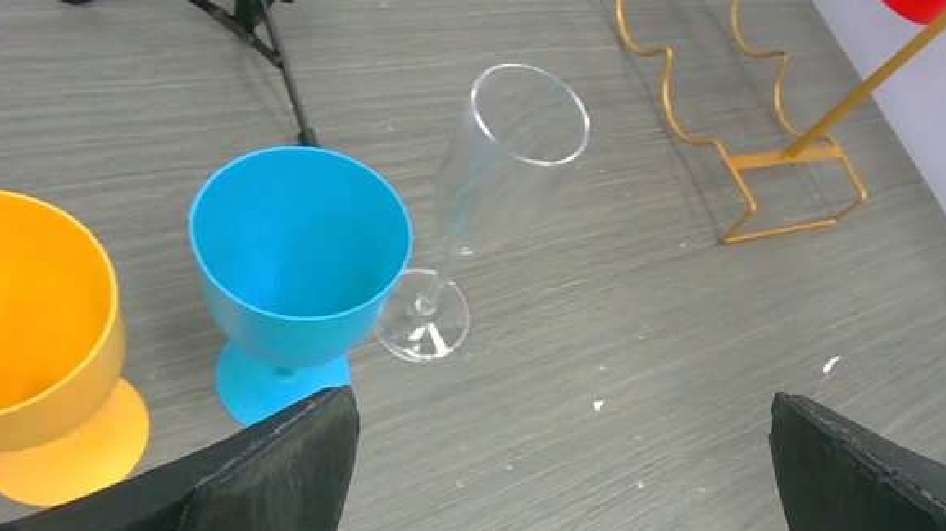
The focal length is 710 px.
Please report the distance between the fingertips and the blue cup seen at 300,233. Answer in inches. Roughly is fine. Around 9 in
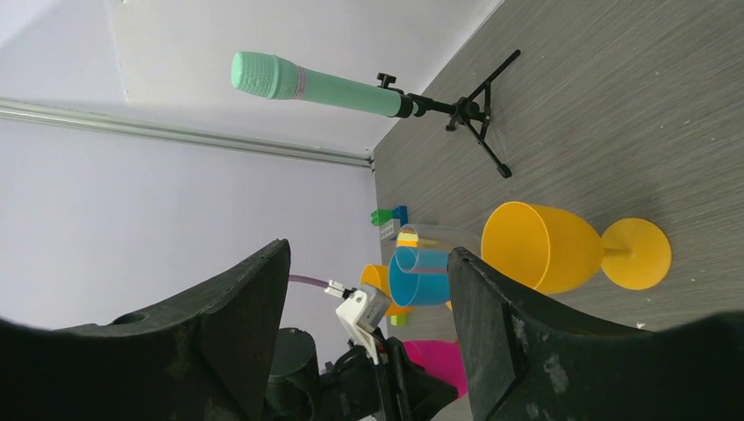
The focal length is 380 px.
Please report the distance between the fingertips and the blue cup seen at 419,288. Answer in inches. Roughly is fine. Around 13 in
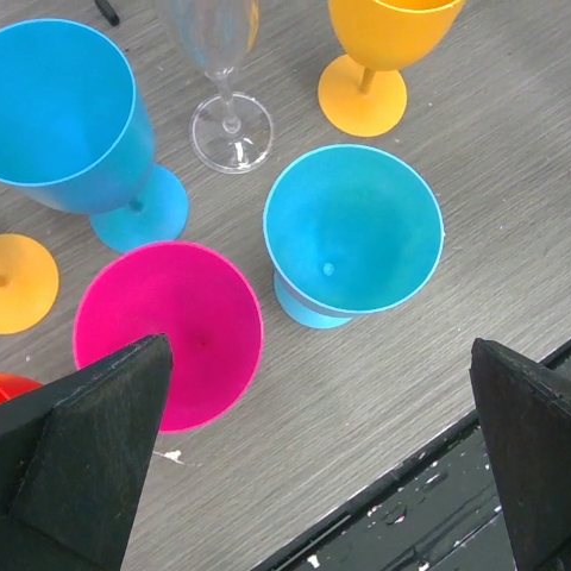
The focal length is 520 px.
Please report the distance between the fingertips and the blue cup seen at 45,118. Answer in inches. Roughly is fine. Around 10 in
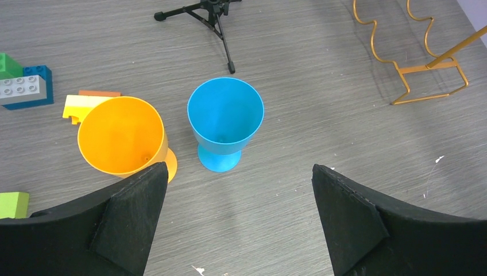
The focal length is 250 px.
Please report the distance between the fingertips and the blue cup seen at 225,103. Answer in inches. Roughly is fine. Around 8 in
